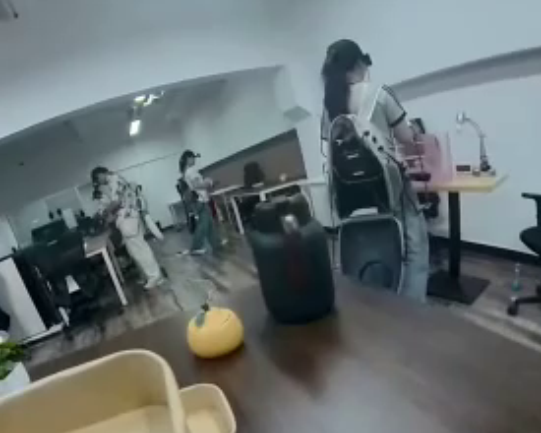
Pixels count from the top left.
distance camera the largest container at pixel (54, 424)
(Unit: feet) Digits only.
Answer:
0.3
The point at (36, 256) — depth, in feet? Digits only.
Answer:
6.6
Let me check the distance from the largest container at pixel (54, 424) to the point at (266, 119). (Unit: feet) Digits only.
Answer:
15.7
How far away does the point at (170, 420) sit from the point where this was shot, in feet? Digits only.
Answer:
0.4
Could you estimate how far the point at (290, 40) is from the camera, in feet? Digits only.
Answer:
11.4
